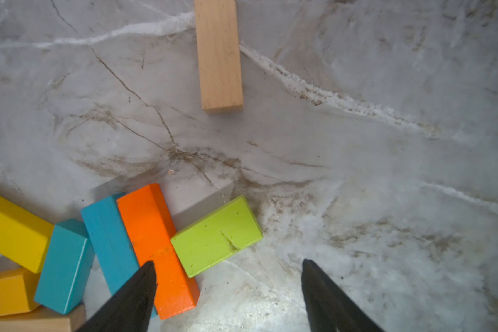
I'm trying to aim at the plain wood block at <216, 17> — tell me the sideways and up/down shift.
Left: 11 mm and up: 114 mm.
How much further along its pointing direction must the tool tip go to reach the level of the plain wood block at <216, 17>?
95 mm.
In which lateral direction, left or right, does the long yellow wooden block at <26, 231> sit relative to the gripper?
Left.
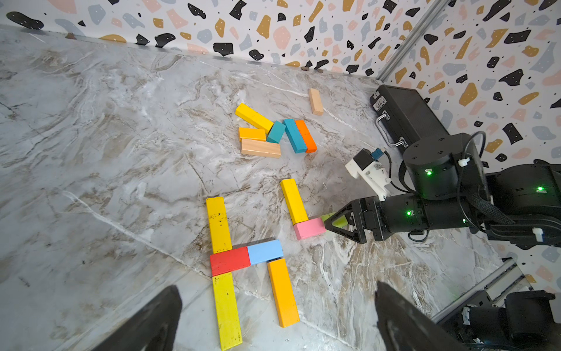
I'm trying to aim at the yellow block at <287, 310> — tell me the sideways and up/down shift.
Right: 16 mm and down: 215 mm.
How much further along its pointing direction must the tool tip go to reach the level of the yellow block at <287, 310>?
127 mm.
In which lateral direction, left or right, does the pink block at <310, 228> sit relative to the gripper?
Right.
